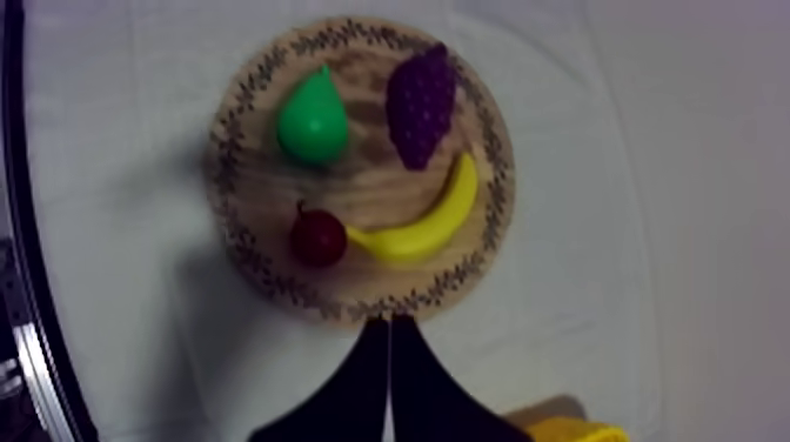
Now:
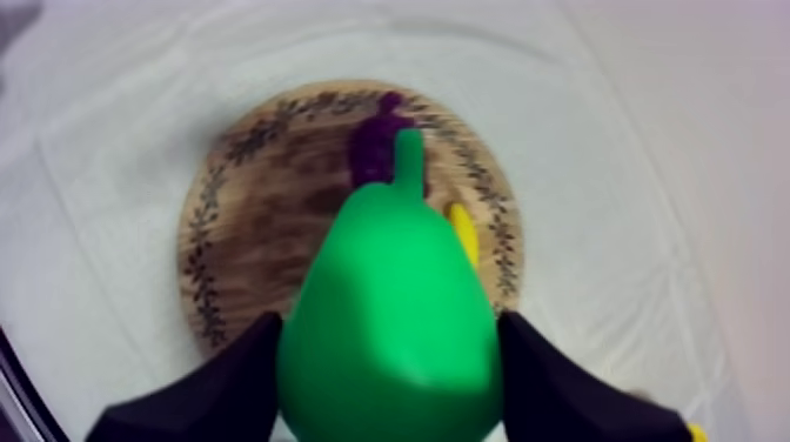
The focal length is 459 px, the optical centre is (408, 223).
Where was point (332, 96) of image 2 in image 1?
[391, 32]
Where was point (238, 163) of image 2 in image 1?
[299, 54]
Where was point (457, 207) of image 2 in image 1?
[466, 159]
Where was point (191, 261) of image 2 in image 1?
[227, 115]
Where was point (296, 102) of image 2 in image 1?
[361, 26]
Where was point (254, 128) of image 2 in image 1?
[321, 32]
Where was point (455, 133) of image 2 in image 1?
[481, 98]
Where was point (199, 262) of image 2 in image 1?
[234, 119]
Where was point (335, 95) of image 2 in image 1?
[394, 33]
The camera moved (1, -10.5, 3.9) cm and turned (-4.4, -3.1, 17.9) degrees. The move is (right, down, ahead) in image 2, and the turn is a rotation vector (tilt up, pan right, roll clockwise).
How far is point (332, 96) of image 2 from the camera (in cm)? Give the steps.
Match in image 1: (391, 32)
Lens distortion: too large to triangulate
Estimated depth ~ 38.3 cm
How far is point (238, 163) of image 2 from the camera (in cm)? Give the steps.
Match in image 1: (299, 54)
Lens distortion: too large to triangulate
Estimated depth ~ 35.9 cm
